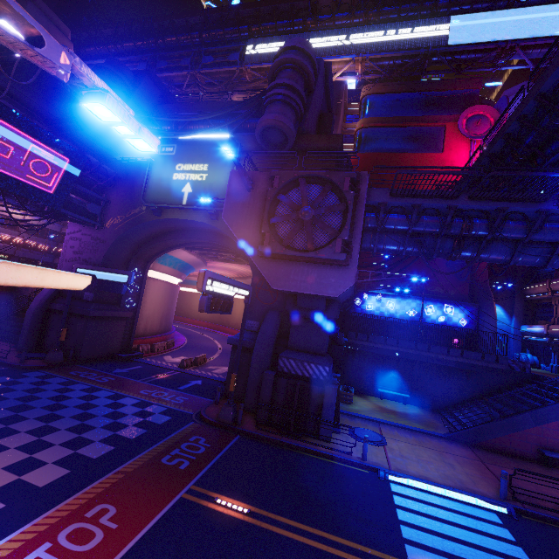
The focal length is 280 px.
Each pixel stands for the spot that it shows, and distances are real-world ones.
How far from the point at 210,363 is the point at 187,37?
156ft

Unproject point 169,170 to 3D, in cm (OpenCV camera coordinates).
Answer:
(-858, -851, 2188)

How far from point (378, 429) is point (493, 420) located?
22.5 feet

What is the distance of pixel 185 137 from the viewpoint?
21.5m

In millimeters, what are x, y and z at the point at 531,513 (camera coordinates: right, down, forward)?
(9727, 9019, 10789)

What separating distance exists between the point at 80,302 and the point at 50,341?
393 cm

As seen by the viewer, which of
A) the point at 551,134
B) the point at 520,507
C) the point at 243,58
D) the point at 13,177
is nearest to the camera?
the point at 520,507

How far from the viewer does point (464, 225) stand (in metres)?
13.4

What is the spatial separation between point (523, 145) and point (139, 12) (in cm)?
8930

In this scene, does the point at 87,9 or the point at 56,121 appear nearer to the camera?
the point at 56,121

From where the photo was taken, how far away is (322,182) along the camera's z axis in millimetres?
13359

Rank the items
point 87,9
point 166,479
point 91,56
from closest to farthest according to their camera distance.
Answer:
1. point 166,479
2. point 91,56
3. point 87,9

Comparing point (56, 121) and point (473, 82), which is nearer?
point (56, 121)

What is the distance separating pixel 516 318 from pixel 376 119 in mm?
29681

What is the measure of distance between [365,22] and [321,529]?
50837 millimetres

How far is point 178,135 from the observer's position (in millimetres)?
21047

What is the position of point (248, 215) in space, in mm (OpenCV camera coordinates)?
(-1631, -3377, 14703)

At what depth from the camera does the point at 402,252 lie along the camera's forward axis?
1541 cm

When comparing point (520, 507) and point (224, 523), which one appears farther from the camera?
point (520, 507)

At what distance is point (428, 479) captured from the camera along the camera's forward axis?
1198cm

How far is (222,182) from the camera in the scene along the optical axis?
20547 mm

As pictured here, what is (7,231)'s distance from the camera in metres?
35.8

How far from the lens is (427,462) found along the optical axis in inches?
535
